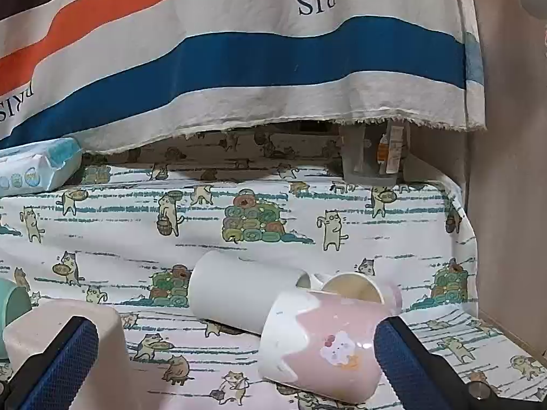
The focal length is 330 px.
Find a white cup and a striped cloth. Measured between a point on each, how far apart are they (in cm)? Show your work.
White cup: at (232, 290), depth: about 32.9 cm
Striped cloth: at (127, 2), depth: about 35.5 cm
Difference in the image plane: about 38.7 cm
Depth difference = 35.5 - 32.9 = 2.6 cm
Straight-line distance = sqrt(difference in the image plane^2 + depth difference^2) = sqrt(38.7^2 + 2.6^2) = 38.8 cm
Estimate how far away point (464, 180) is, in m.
0.390
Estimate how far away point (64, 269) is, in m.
0.403
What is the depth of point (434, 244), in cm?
40.8
